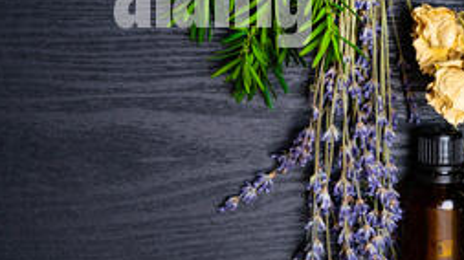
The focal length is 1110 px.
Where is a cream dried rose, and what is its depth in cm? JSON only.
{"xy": [437, 37], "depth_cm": 47.2}
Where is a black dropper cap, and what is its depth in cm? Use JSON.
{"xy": [441, 152], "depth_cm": 47.7}
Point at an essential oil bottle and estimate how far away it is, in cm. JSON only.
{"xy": [437, 209], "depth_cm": 48.1}
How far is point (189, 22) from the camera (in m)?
0.50
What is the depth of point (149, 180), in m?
0.51
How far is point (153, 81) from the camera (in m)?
0.51
